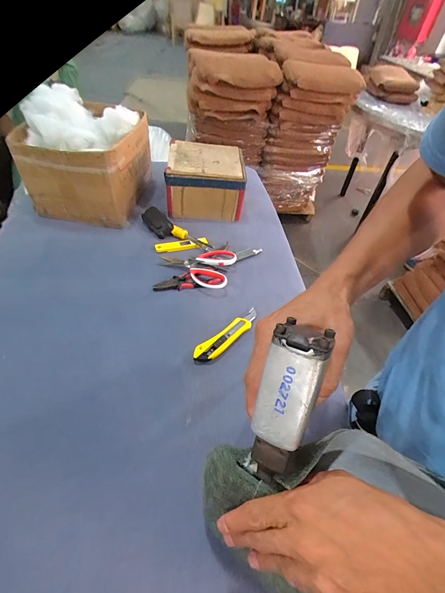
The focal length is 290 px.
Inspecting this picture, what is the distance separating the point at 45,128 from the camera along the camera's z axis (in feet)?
2.26

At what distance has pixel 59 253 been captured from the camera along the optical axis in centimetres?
71.6

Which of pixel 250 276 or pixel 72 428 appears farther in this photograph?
pixel 250 276

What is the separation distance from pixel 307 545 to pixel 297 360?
13.2 cm

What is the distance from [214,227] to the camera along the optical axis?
0.86m

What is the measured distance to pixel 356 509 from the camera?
206mm

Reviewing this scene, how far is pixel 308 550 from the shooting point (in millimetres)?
205

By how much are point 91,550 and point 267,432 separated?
12.54 inches

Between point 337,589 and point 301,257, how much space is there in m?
1.85

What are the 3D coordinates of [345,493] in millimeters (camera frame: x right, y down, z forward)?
(91, 146, 216)

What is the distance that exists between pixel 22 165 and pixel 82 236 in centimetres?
20.5

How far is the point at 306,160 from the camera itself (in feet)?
6.13

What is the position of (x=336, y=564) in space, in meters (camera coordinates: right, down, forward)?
(0.077, 0.180, 0.195)

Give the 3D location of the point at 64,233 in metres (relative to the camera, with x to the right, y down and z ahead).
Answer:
(-0.407, -0.162, 0.757)

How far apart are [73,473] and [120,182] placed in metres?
0.63

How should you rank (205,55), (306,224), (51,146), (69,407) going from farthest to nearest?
(306,224) → (205,55) → (51,146) → (69,407)

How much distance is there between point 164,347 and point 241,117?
1543 millimetres

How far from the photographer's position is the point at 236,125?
1688mm

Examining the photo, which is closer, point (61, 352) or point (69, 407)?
point (69, 407)

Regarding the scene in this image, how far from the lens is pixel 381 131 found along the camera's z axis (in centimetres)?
193.2

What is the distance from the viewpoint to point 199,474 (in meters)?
0.42

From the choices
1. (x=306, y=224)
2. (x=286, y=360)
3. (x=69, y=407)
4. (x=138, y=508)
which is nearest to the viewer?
(x=286, y=360)

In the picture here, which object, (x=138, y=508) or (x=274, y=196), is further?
(x=274, y=196)
